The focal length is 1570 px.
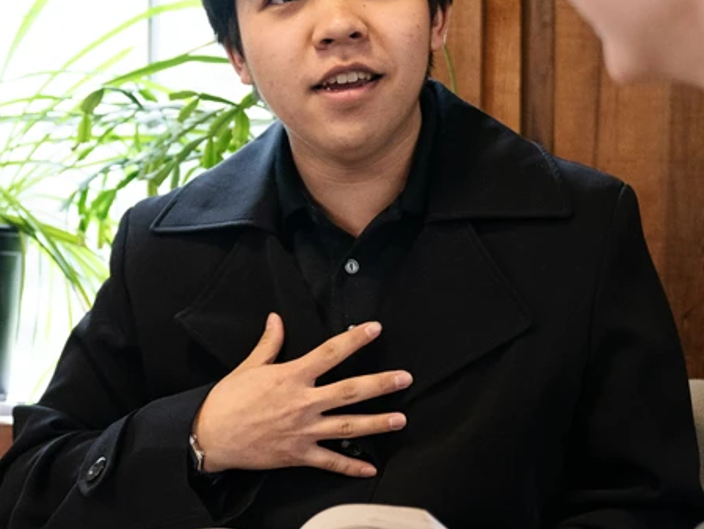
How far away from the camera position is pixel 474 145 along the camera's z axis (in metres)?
1.89

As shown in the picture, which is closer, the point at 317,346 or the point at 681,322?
the point at 317,346

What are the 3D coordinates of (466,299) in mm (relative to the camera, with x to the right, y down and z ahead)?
(128, 38, 1750)

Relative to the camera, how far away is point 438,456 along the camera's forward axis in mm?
1675

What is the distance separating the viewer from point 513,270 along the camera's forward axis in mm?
1763

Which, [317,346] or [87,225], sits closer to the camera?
[317,346]

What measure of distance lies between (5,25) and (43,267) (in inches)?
18.0

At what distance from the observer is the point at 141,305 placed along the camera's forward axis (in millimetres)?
1862

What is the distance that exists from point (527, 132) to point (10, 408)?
83 cm

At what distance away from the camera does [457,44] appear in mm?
2289

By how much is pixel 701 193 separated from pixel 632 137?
0.13m

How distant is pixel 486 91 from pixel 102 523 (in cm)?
91

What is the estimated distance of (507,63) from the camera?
2.28 m

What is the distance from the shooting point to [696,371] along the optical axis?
7.41ft

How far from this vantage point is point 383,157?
1.88m

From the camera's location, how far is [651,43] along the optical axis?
99 centimetres

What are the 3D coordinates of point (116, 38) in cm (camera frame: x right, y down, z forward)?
(-37, -36, 254)

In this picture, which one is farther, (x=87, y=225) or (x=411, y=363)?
(x=87, y=225)

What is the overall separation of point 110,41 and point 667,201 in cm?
92

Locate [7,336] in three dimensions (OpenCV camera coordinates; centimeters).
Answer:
(-47, 10, 221)

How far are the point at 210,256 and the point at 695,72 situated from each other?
0.94m
